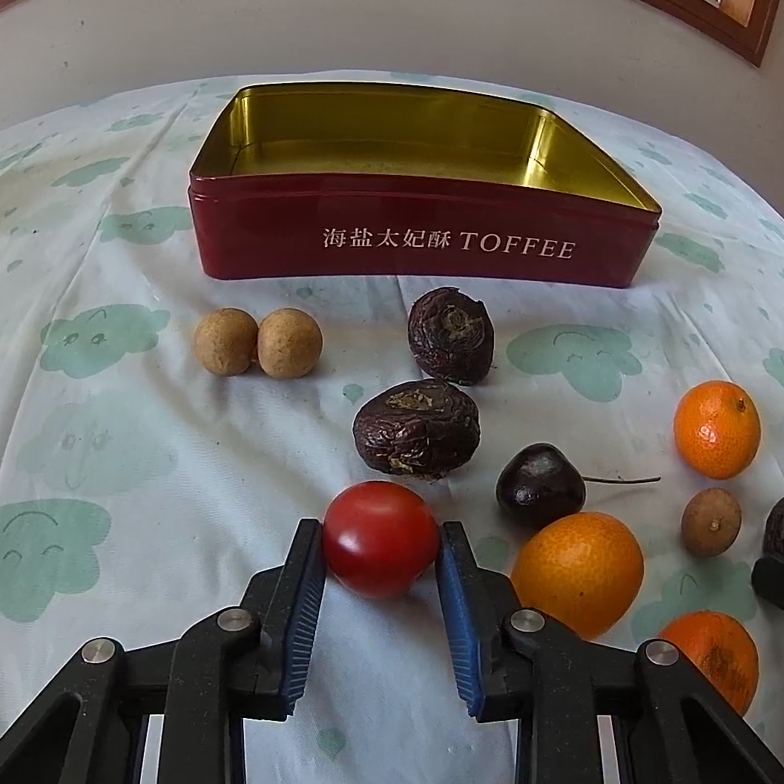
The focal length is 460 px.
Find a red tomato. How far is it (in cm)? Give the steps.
Pixel: (377, 529)
Endpoints: (333, 499), (420, 574)
Span in the image = √((420 − 333)² + (574 − 499)²) = 115 px
True span ≈ 2.9 cm
Distance from the camera = focal length × true span ÷ span in the image = 460 × 2.9 ÷ 115 = 11.6 cm
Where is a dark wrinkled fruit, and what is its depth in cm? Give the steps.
Pixel: (419, 429)
Endpoints: (353, 428), (479, 428)
Span in the image = 479 − 353 = 126 px
True span ≈ 3.7 cm
Distance from the camera = focal length × true span ÷ span in the image = 460 × 3.7 ÷ 126 = 13.5 cm
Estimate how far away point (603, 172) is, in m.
0.23
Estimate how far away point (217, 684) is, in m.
0.06
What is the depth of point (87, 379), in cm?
15.7
